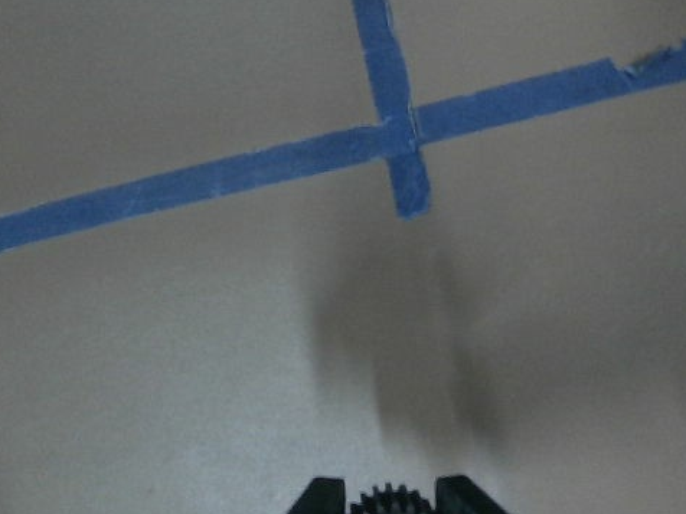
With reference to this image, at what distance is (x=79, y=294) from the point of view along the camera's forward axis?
0.637ft

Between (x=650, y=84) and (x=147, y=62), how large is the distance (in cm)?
13.2

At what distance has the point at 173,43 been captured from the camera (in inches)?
7.30

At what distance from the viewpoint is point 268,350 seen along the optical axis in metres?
0.186

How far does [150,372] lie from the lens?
0.192 m

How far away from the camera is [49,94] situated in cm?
19.2

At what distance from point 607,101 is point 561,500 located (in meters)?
0.103

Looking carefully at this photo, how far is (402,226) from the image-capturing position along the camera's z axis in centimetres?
17.8

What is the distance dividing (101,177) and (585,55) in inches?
5.28

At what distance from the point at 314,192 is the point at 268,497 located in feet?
0.285

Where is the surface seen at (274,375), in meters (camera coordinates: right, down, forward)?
(-0.019, 0.033, 0.186)

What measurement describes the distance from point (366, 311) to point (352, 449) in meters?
0.039

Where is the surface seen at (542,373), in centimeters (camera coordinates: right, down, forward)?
(5.2, 3.0, 17.4)

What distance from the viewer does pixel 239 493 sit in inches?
7.46

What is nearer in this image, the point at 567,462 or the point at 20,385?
the point at 567,462

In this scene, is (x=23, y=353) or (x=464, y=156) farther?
(x=23, y=353)

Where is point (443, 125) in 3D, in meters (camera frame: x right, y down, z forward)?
(0.026, -0.034, 0.175)

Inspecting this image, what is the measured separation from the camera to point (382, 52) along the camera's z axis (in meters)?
0.176

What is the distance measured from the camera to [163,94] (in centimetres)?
18.7

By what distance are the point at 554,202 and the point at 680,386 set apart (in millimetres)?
56
